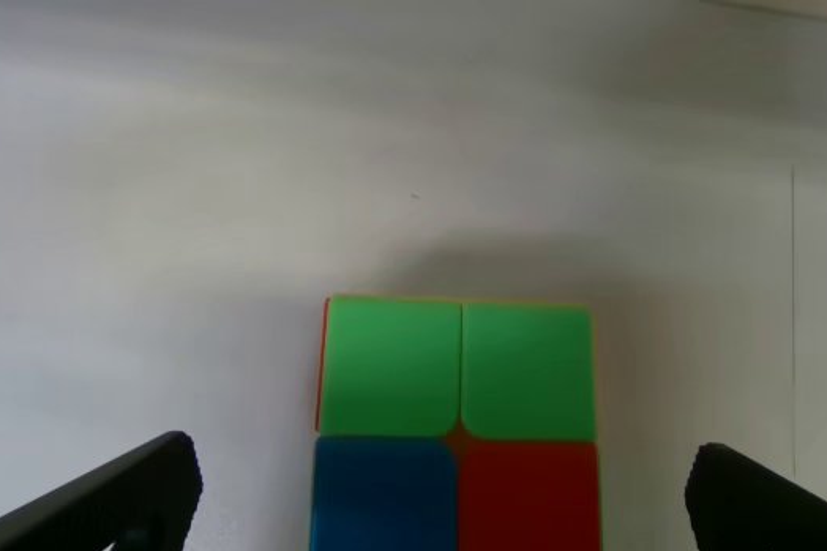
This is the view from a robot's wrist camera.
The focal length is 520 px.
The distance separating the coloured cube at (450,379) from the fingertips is 1.7 cm.
